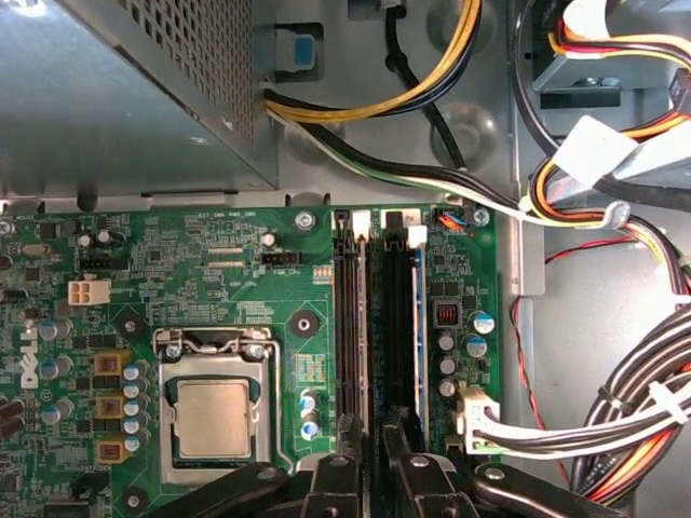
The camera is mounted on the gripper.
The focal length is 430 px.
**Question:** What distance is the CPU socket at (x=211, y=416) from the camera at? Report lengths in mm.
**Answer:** About 176 mm.

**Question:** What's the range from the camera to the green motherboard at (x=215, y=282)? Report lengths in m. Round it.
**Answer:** About 0.18 m.

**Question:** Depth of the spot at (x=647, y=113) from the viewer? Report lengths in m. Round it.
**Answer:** About 0.18 m.

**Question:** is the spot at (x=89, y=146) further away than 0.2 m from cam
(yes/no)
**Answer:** No.

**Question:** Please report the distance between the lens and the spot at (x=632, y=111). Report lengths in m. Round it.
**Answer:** About 0.18 m.

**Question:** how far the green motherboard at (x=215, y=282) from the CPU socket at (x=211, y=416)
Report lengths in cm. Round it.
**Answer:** About 6 cm.

